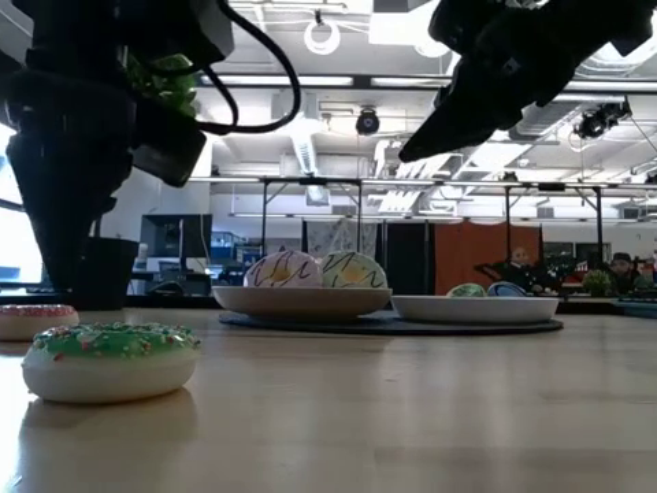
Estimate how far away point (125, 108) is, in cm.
23.0
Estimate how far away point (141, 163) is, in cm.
33.6
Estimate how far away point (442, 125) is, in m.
0.341
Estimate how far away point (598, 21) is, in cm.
34.0
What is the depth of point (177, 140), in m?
0.312
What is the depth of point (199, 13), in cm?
27.7
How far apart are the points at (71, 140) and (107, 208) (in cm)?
8.2
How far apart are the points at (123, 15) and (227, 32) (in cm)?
6.6
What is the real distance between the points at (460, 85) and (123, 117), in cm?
23.1
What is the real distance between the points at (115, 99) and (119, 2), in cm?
9.6
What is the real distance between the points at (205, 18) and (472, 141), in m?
0.235
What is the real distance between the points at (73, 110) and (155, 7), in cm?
10.3
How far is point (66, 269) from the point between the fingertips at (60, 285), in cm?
1.8
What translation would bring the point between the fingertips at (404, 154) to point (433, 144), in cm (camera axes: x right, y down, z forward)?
1.9, -0.2, -2.5
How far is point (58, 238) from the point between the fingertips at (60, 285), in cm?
3.2
